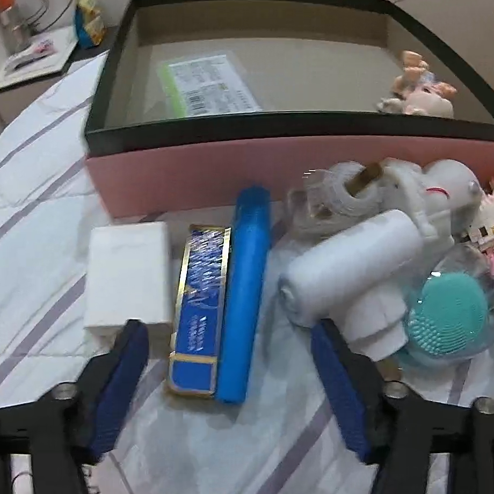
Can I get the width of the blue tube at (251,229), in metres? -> Approx. 0.014 m
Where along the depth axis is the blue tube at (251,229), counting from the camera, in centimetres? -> Approx. 14.9 cm
